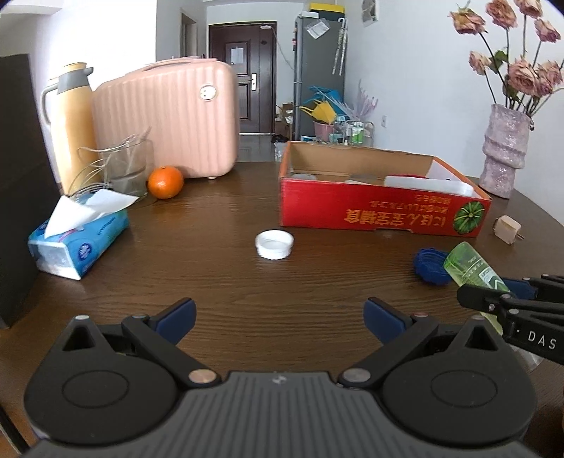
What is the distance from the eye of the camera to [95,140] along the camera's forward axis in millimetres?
444

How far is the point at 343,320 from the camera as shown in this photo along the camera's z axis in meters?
0.223

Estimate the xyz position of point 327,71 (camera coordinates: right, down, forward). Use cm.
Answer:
(51.9, -182.5, 251.1)

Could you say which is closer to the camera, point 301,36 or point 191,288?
point 191,288

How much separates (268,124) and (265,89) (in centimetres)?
63.9

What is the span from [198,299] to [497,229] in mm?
474

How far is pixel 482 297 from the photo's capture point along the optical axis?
0.145m

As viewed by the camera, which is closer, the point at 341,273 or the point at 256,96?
the point at 341,273

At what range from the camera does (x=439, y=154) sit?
1.098 m

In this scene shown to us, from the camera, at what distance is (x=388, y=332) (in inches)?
4.10

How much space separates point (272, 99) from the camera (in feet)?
13.713

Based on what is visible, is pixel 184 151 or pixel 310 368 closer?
pixel 310 368

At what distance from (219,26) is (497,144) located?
4697 mm

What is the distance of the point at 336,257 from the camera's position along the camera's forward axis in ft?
0.990

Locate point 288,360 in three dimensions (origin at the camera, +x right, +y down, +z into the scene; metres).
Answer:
(0.006, 0.098, 0.190)

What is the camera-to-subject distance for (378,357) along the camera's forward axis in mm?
67

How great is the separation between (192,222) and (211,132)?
184 mm
